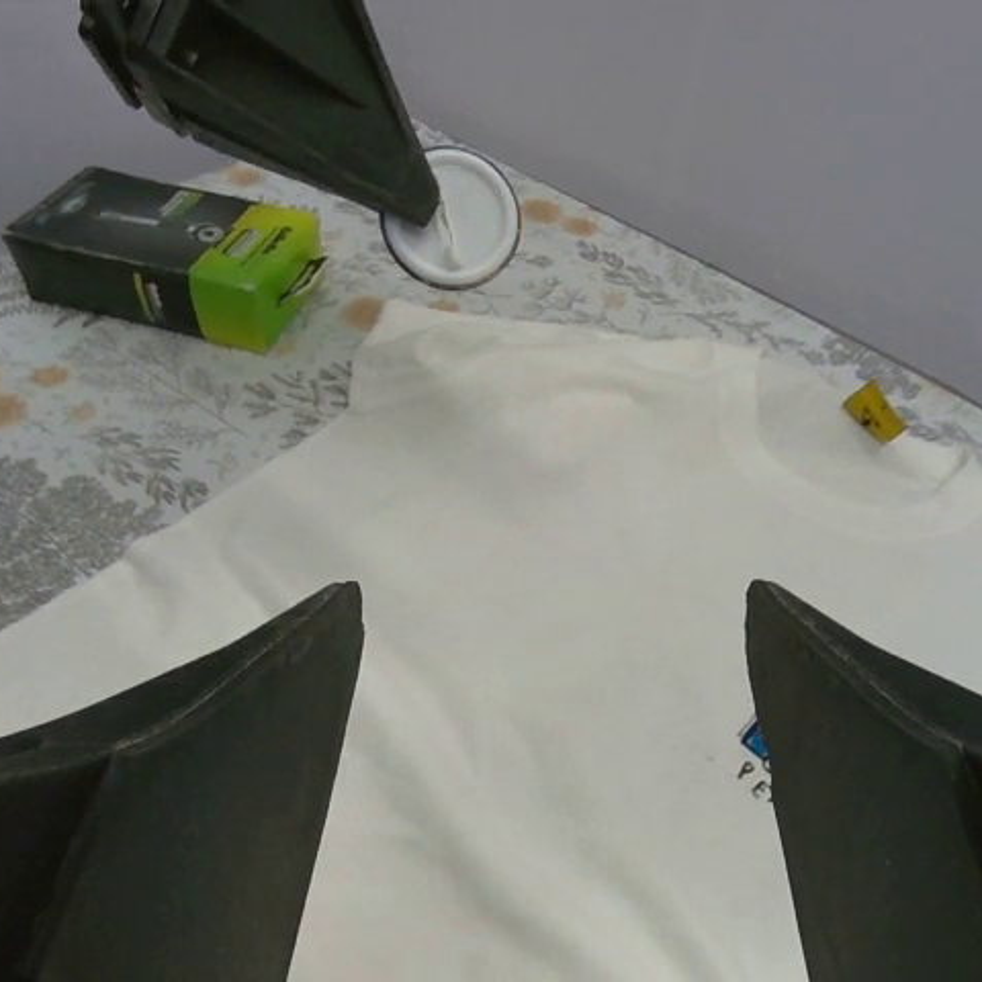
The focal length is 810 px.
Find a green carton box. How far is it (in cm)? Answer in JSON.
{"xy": [201, 264], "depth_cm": 52.1}
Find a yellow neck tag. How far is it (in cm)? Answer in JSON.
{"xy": [870, 408], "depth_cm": 51.0}
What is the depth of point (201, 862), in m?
0.084
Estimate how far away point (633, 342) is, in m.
0.534
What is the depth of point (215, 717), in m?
0.087
